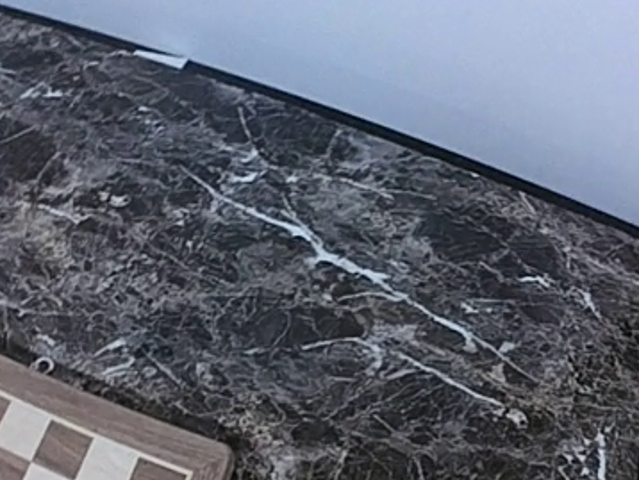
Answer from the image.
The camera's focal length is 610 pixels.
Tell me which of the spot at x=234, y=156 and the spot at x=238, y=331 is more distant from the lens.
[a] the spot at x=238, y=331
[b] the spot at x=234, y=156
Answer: b
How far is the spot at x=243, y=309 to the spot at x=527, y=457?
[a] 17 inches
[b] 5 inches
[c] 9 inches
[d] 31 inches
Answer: c
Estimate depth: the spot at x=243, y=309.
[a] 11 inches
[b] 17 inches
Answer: b
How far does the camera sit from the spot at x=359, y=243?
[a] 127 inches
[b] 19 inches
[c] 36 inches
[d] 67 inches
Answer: b
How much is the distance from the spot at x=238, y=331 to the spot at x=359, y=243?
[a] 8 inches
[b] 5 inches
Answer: b
